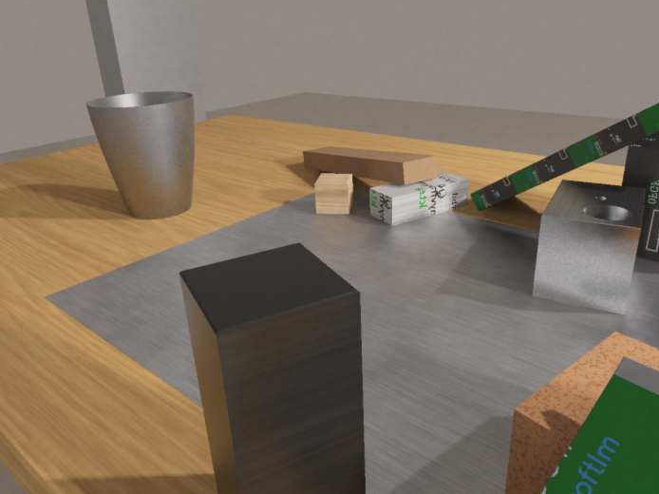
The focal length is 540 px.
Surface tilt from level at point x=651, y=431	35°
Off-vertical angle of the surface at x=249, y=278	90°
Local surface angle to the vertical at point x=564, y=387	90°
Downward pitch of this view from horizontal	24°
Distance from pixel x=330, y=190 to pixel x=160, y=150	16.6 cm
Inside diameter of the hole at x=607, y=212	2.9 cm
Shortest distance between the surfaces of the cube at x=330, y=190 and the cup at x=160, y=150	13.0 cm
